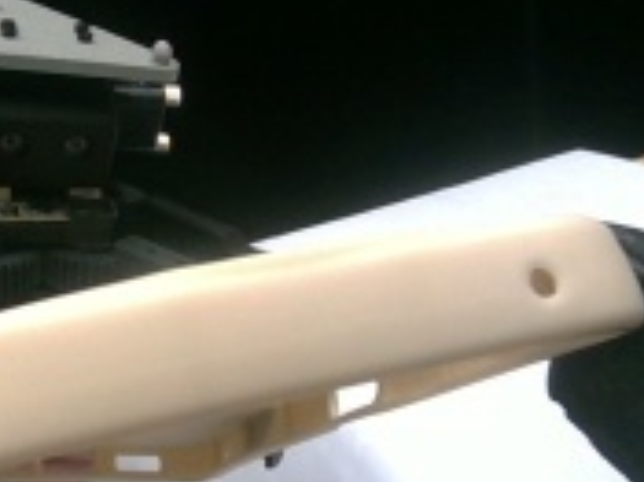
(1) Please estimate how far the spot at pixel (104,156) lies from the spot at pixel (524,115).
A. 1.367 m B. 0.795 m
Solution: A
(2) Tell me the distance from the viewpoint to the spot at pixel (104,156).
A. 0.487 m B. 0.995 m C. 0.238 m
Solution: C
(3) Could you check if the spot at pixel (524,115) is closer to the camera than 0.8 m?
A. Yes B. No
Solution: B
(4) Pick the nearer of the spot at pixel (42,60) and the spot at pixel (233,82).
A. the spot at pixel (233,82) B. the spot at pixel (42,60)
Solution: B
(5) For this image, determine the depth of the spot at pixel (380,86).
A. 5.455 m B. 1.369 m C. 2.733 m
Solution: B
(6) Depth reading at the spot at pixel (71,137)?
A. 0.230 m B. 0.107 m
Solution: A
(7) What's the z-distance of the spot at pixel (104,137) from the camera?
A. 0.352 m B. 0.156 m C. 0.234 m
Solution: C
